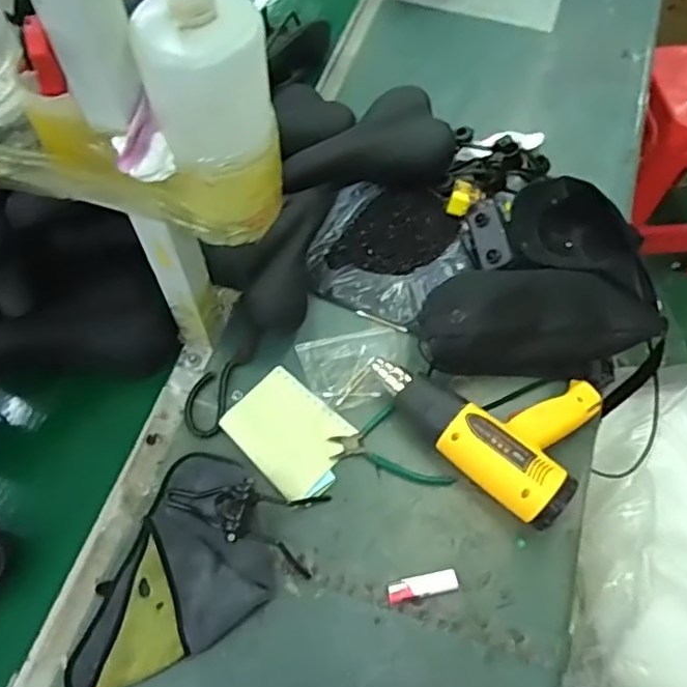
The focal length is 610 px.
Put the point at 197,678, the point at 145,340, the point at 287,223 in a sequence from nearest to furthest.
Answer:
the point at 197,678
the point at 287,223
the point at 145,340

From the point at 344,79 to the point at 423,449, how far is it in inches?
25.78

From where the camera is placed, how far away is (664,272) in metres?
1.77

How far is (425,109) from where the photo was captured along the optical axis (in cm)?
87.8

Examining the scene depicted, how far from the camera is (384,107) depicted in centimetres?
86.8

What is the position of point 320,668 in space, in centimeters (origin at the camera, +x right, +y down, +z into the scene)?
(-2.4, 34.7, 64.2)

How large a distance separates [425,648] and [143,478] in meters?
0.38

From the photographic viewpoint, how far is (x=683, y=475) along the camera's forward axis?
1072 mm

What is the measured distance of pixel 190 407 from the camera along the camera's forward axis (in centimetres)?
76.1

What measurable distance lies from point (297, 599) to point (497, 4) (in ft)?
3.51

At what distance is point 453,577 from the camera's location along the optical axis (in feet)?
2.18

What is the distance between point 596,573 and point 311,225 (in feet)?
2.35

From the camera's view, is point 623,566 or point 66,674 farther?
point 623,566

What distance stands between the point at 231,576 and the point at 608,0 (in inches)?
47.07

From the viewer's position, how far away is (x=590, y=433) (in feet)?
2.49

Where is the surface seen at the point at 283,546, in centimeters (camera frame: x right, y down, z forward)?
(-6.7, 22.8, 67.7)

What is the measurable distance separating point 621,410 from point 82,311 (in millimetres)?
922

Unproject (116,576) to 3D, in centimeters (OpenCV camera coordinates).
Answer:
(-25.4, 26.1, 67.2)

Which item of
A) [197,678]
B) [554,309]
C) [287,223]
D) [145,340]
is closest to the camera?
[197,678]

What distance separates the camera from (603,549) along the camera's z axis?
98.8 centimetres

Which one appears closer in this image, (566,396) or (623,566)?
(566,396)

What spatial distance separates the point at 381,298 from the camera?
0.83 meters

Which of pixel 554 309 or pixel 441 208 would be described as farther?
pixel 441 208
